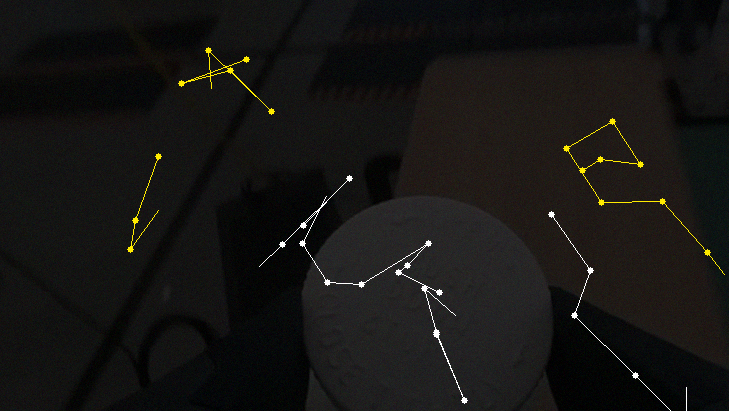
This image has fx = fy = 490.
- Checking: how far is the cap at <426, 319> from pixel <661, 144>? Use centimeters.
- They're about 32 centimetres apart.
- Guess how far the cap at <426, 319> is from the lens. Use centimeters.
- That's 10 centimetres.
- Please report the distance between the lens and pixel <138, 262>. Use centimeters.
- I'd say 188 centimetres.
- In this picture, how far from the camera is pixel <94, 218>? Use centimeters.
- Looks like 211 centimetres.
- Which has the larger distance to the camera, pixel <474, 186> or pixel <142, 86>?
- Pixel <142, 86>, by depth.
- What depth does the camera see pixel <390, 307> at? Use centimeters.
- That's 10 centimetres.
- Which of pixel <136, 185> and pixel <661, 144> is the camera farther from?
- Pixel <136, 185>.
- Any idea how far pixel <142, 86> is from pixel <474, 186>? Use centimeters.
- I'd say 288 centimetres.
